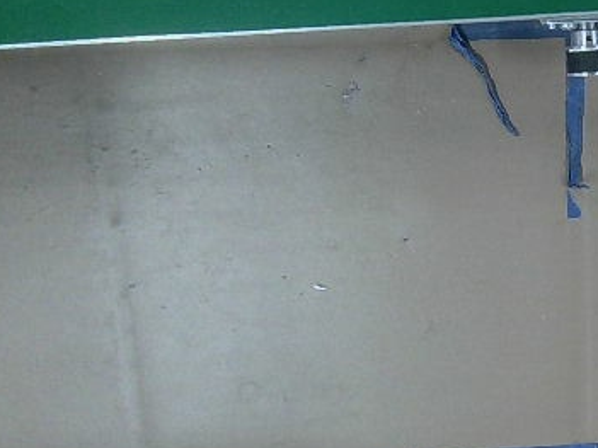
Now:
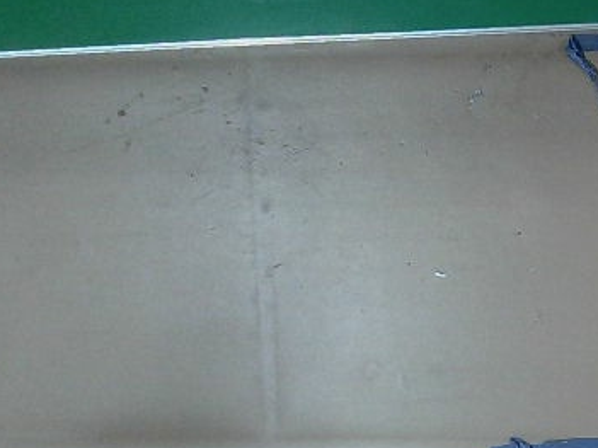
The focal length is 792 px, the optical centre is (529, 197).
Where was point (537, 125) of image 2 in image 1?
[421, 122]
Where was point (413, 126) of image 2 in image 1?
[281, 126]
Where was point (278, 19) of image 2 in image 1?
[105, 16]
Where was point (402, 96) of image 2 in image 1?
[267, 92]
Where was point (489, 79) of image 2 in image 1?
[365, 72]
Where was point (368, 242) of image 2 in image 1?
[237, 256]
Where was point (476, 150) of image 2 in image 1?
[353, 151]
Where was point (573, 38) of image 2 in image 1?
[456, 27]
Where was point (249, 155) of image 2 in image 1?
[92, 163]
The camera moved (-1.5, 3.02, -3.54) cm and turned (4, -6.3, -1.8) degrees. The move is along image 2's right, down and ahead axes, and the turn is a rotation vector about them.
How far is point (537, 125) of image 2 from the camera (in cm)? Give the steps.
In image 1: (421, 122)
Lens distortion: small
Without the rotation = (421, 122) rotated by (-4, 6.3, 1.8) degrees = (511, 176)
Shift in y = 176 - 125 = 51 px
Pixels from centre = 176 - 197 = -21 px
Depth = (focal length · move down - pixels from centre · move ahead) / shift = (792 · 3.02 - (-21) · (-3.54)) / 51 = (2391.84 - 74.34) / 51 = 2317.5 / 51 = 45.4 cm
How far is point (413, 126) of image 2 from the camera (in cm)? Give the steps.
In image 1: (281, 126)
Lens distortion: small
Without the rotation = (281, 126) rotated by (-4, 6.3, 1.8) degrees = (376, 177)
Shift in y = 177 - 126 = 51 px
Pixels from centre = 177 - 197 = -20 px
Depth = (focal length · move down - pixels from centre · move ahead) / shift = (792 · 3.02 - (-20) · (-3.54)) / 51 = (2391.84 - 70.8) / 51 = 2321.04 / 51 = 45.5 cm
